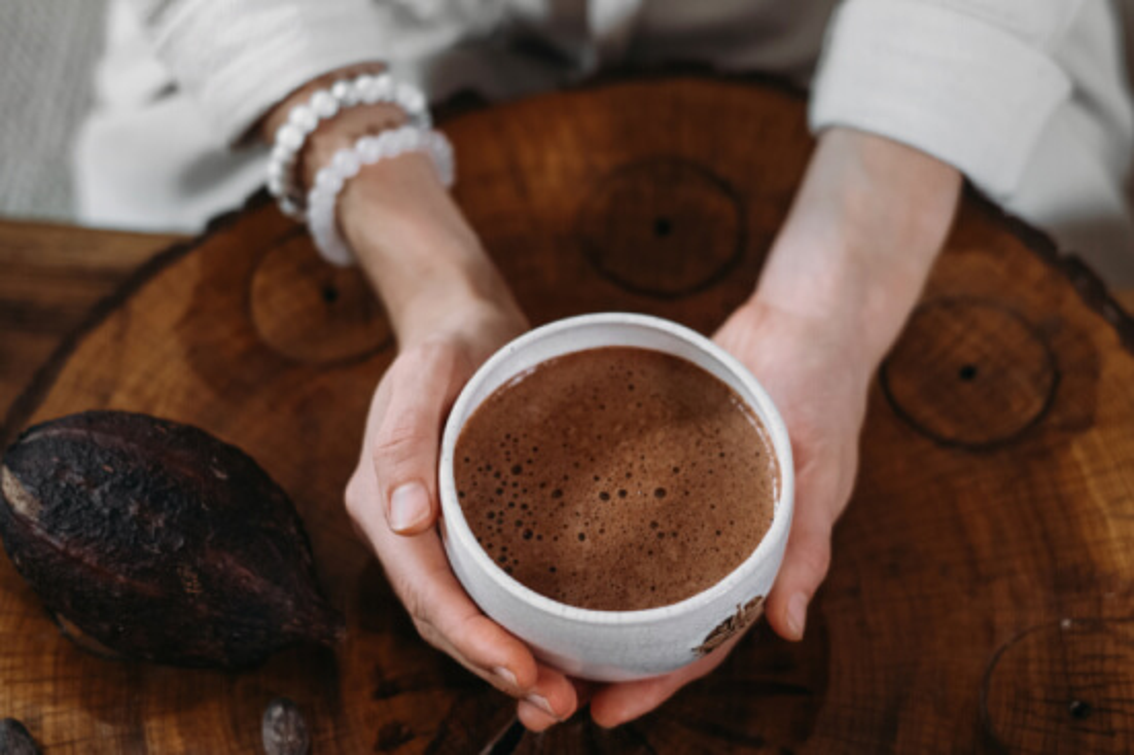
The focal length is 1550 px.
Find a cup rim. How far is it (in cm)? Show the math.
Position in the image: (641, 614)
Edges: (439, 482), (793, 470)
Span in pixels = sqrt((793 - 439)**2 + (482 - 470)**2) = 354 px
Physical span ~ 9.8 cm
Distance = focal length * physical span / span in pixels = 1550 * 9.8 / 354 = 42.9 cm
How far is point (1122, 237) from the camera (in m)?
0.654
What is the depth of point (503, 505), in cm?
44.8
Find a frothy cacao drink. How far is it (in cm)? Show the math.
Position in the image: (616, 478)
Edges: (455, 470), (776, 486)
Span in pixels = sqrt((776 - 455)**2 + (486 - 470)**2) = 321 px
Physical span ~ 9.4 cm
Distance = focal length * physical span / span in pixels = 1550 * 9.4 / 321 = 45.4 cm
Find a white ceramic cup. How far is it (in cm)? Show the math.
Position in the image: (587, 626)
Edges: (604, 313), (624, 679)
Span in pixels = sqrt((624 - 604)**2 + (679 - 313)**2) = 367 px
Physical span ~ 10.2 cm
Distance = focal length * physical span / span in pixels = 1550 * 10.2 / 367 = 43.1 cm
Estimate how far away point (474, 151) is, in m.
0.623
